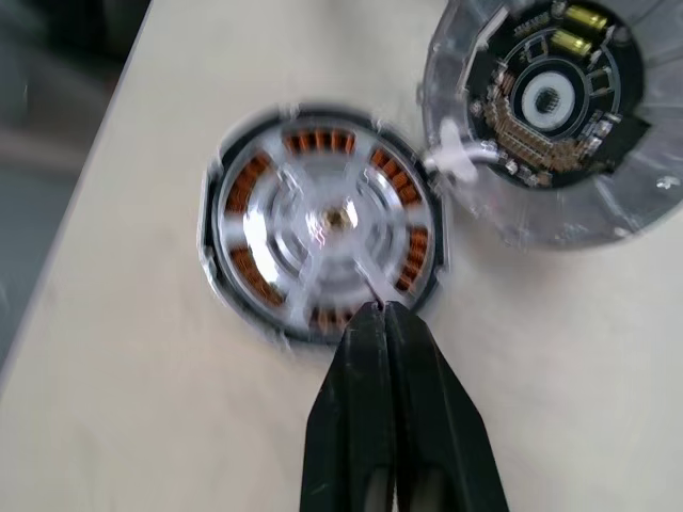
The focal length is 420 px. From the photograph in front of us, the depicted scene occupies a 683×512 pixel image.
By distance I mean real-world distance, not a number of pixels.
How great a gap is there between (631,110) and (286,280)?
115 millimetres

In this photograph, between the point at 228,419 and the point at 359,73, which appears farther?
the point at 359,73

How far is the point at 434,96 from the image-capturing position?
0.465 ft

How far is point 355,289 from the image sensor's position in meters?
0.145

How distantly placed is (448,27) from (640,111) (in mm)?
61

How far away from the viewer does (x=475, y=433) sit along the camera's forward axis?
0.063 metres

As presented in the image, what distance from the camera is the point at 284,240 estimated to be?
5.74 inches

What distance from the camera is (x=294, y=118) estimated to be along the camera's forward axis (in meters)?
0.155

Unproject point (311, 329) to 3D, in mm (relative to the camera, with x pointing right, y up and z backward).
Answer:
(-8, -24, -138)

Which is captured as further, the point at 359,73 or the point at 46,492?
the point at 359,73

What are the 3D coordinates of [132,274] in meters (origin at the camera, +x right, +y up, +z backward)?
(-0.071, -0.006, -0.146)

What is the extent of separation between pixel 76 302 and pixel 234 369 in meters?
0.057

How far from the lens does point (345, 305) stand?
0.469ft

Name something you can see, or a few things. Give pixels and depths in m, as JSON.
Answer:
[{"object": "spoked rotor", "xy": [327, 219], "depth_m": 0.151}]

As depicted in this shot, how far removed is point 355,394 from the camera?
6.7 cm

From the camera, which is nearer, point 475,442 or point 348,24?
point 475,442

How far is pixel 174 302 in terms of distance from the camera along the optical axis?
5.76 inches

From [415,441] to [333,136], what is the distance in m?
0.121
